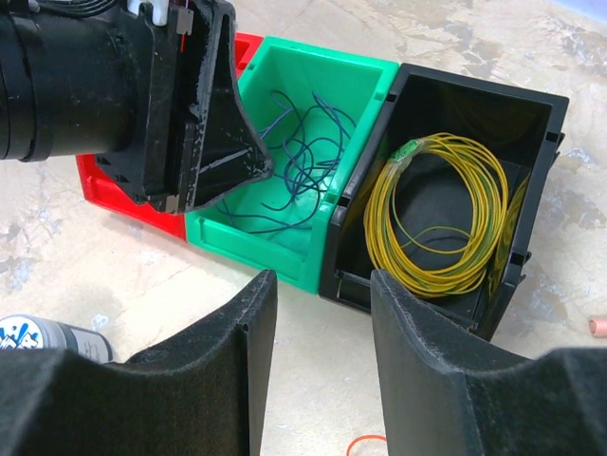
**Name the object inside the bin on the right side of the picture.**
It is a coil of yellow cable.

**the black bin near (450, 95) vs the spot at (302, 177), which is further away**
the spot at (302, 177)

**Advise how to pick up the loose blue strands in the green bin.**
Lift gently to avoid tangling them further.

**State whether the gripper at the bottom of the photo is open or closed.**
The gripper is open.

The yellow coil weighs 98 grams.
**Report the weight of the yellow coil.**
98 grams

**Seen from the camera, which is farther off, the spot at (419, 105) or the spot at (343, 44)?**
the spot at (343, 44)

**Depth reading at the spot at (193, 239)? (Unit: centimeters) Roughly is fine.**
approx. 34 cm

